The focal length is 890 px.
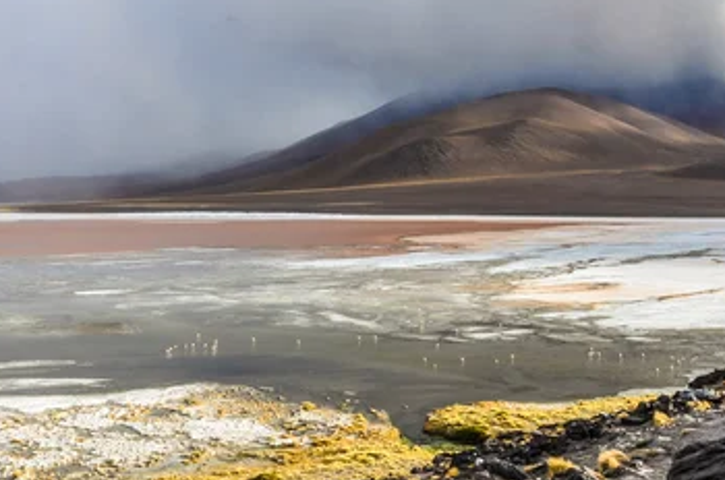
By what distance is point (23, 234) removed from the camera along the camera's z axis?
197ft

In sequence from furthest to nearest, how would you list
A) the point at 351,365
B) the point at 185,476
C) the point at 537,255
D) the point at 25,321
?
the point at 537,255 > the point at 25,321 > the point at 351,365 > the point at 185,476

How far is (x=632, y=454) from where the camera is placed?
9.84 meters

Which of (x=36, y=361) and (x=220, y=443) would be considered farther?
(x=36, y=361)

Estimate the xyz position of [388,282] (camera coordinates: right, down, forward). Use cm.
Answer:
(84, 138, 2919)

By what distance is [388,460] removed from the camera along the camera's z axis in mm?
11603

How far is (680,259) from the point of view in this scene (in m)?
34.8

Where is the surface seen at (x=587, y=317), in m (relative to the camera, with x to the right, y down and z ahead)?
(5.53, 1.91, 22.10)

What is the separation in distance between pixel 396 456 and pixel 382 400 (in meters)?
3.21

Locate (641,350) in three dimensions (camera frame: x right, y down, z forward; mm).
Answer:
(5702, 2265, 18388)

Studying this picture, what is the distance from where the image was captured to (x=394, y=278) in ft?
99.2

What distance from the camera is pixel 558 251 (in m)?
39.1

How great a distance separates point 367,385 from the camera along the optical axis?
15.9 m

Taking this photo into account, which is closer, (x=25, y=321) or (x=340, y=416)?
(x=340, y=416)

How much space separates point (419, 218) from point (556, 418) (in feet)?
210

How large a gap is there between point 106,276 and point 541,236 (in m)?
25.4

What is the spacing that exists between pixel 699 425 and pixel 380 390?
6.16m

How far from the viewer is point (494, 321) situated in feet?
71.4

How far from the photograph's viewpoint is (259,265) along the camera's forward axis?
3500 cm

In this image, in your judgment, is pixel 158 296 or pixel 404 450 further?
pixel 158 296

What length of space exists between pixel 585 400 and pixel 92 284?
1948 cm

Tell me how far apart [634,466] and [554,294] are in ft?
55.2

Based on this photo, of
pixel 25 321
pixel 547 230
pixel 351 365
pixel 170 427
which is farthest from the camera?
pixel 547 230
